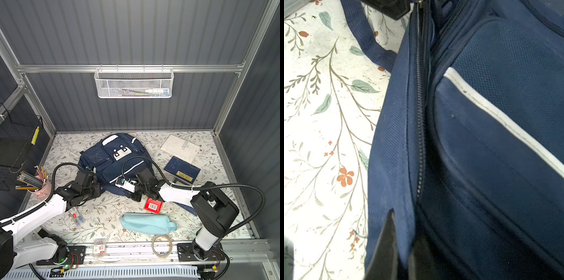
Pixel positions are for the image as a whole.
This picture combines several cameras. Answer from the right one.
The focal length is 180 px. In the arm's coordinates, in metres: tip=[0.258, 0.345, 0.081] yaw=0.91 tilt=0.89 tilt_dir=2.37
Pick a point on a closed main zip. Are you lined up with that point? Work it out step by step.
Closed main zip: at (420, 115)
Spot straight below the gripper: (401, 220)
Gap right in the picture ≈ 0.007 m
Gap up in the picture ≈ 0.046 m
Picture right, in the arm's axes = (cos(yaw), sin(yaw)) = (cos(0.91), sin(0.91)) = (0.614, 0.790)
Picture up, in the arm's axes = (-sin(yaw), cos(yaw)) = (-0.790, 0.614)
Move = gap right · picture right + gap up · picture up = 0.007 · (0.614, 0.790) + 0.046 · (-0.790, 0.614) = (-0.032, 0.034) m
Goal = tip + move = (0.258, 0.345) + (-0.032, 0.034) = (0.226, 0.379) m
Distance to move = √((-0.032)² + 0.034²) = 0.047 m
Lined up (within 0.02 m)? 0.047 ≥ 0.02, so no
